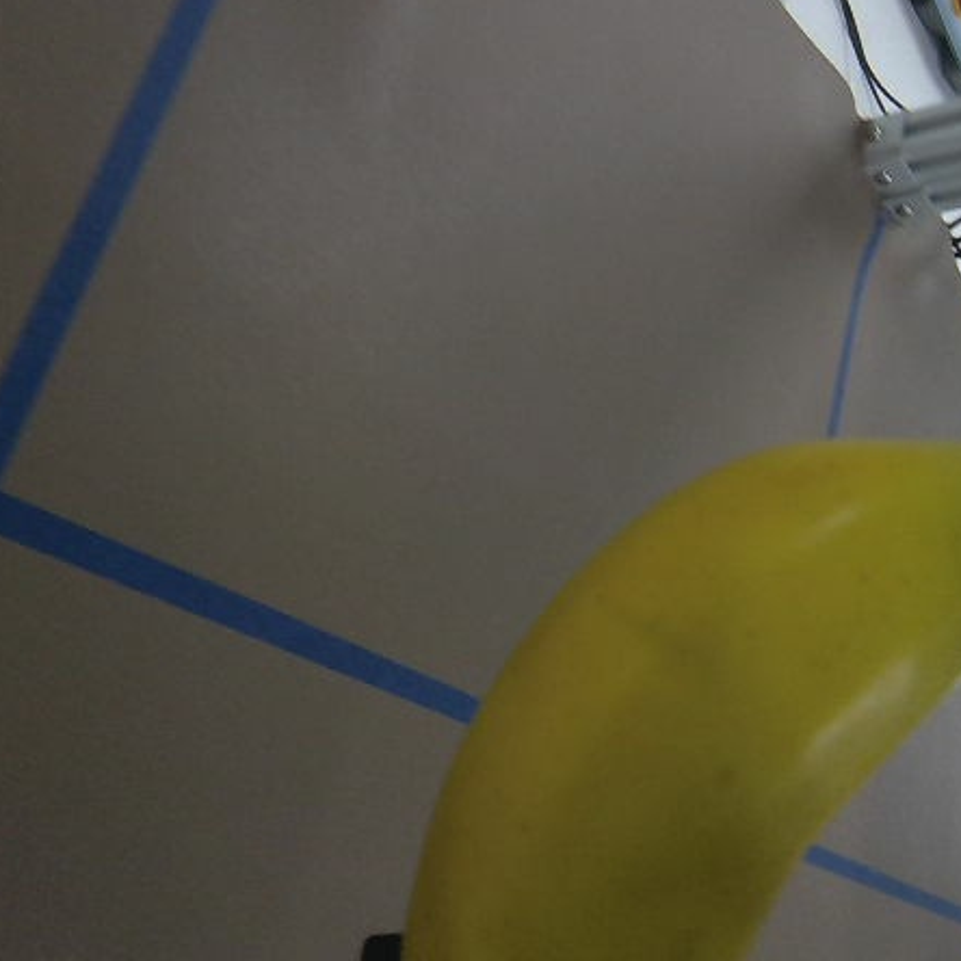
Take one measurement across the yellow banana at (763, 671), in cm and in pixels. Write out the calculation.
Real size ≈ 5.0 cm
Edges: (628, 526), (867, 782)
Apparent size = √((867 - 628)² + (782 - 526)²) = 350 px
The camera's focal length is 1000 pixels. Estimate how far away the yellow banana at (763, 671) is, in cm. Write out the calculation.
Distance = focal length × real size / apparent size = 1000 × 5.0 / 350 = 14.3 cm
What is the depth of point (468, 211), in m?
0.36
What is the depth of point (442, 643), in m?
0.35
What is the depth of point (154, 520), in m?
0.28
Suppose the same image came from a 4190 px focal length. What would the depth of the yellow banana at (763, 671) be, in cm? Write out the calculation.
Distance = focal length × real size / apparent size = 4190 × 5.0 / 350 = 59.9 cm
